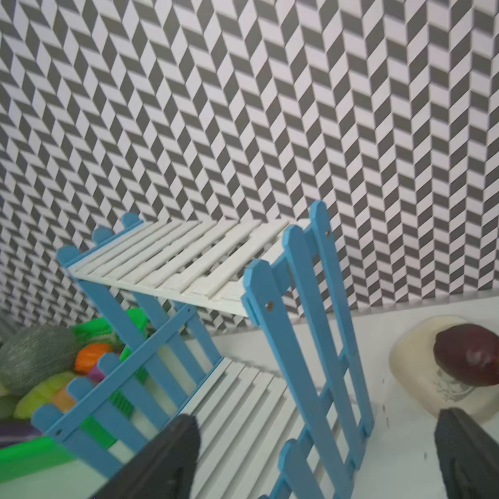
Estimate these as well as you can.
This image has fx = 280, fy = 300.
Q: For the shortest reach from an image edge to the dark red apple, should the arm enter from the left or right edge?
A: Right.
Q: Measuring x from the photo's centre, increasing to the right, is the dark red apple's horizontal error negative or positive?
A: Positive.
